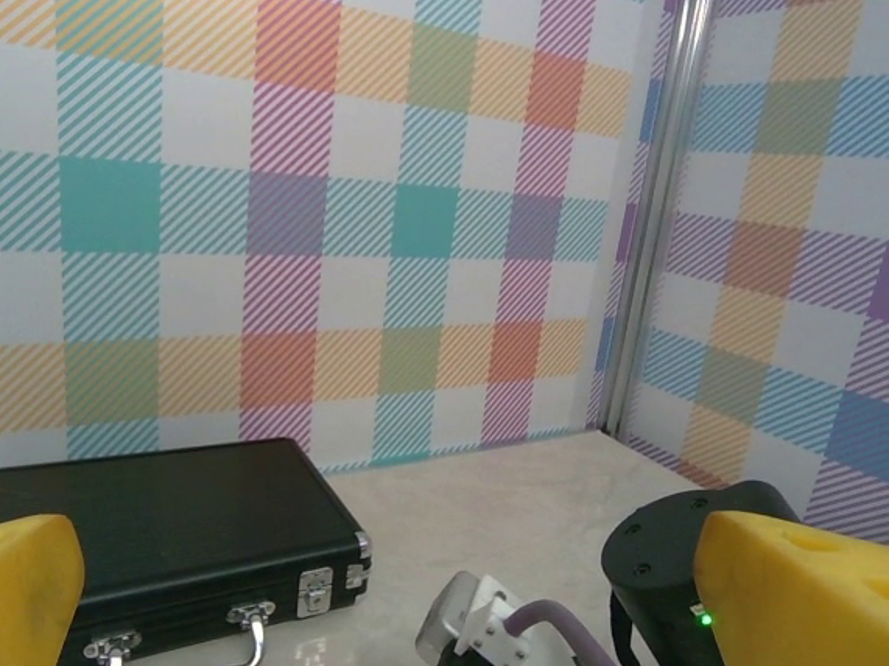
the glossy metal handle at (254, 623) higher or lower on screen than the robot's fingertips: lower
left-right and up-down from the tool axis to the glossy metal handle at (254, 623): 93 mm left; 321 mm down
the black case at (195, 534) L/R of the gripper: left
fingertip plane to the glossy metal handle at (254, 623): 232 mm
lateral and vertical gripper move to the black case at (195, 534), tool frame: 146 mm left; 289 mm down
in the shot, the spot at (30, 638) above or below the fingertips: below
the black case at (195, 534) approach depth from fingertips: 286 mm
